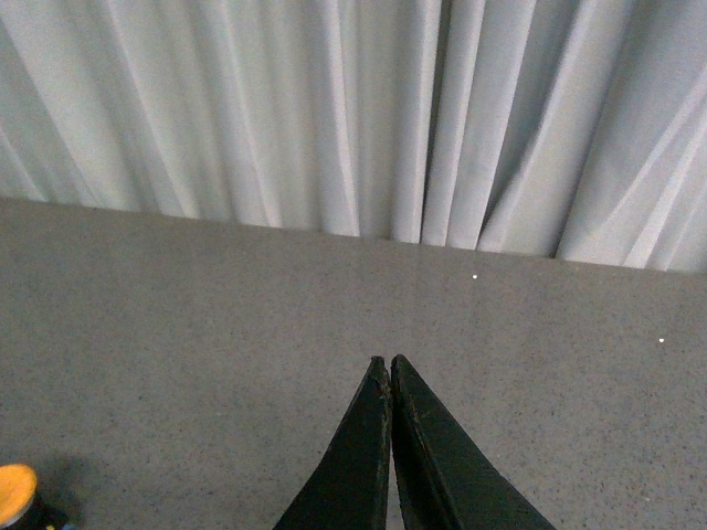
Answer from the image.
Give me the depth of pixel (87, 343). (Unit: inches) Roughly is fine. ~18 in.
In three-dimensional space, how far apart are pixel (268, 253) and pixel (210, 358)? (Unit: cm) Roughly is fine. ~20 cm.
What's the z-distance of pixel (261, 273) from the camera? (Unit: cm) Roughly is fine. ~57 cm.
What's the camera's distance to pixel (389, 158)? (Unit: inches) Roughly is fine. ~22 in.
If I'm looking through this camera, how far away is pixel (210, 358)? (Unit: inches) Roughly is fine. ~17 in.
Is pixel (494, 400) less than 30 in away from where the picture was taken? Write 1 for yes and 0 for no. 1
